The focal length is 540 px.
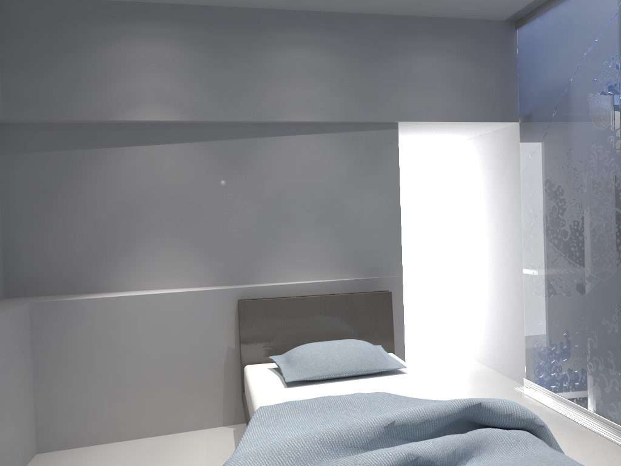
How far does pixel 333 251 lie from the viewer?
3779 millimetres

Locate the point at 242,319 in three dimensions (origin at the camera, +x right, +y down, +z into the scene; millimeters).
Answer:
(-437, 554, 3447)

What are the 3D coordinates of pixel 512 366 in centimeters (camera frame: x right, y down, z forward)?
(160, 105, 426)

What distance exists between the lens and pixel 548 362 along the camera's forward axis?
12.3 ft

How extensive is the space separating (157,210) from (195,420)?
1.38 meters

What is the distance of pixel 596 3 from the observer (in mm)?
3173

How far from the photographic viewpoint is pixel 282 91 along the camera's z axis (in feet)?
11.9

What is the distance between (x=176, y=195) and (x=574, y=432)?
288 centimetres

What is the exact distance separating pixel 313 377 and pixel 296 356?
20 cm

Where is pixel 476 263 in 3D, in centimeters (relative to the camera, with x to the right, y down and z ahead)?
(148, 27, 477)

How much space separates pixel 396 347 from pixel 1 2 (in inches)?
134

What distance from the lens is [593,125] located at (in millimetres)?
3237

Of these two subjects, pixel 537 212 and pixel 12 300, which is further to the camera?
pixel 537 212

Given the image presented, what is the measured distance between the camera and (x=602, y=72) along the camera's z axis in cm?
315

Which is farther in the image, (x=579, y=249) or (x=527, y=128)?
(x=527, y=128)

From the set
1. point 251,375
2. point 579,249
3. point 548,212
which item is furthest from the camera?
point 548,212

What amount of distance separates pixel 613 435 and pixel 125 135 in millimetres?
3507

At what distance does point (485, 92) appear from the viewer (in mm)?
3958

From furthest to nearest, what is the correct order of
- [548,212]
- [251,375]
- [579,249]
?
1. [548,212]
2. [579,249]
3. [251,375]

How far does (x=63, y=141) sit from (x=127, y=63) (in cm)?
64

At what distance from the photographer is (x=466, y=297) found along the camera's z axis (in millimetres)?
4999

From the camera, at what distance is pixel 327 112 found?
3.70 m

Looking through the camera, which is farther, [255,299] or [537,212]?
[537,212]
